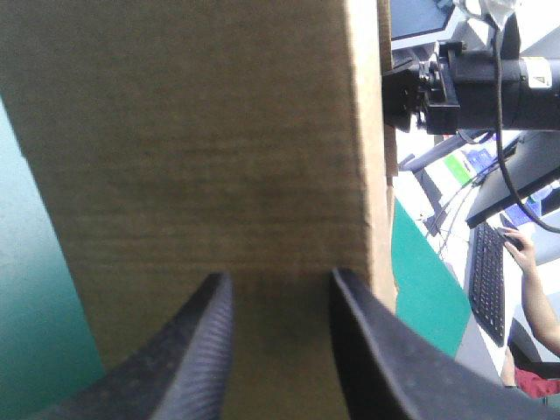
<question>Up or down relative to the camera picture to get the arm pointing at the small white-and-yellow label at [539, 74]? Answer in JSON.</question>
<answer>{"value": "up"}</answer>
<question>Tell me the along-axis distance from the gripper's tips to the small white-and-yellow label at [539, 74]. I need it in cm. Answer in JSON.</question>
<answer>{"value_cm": 25.1}</answer>
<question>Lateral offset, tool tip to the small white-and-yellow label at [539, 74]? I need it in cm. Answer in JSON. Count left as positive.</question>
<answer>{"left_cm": -20.8}</answer>
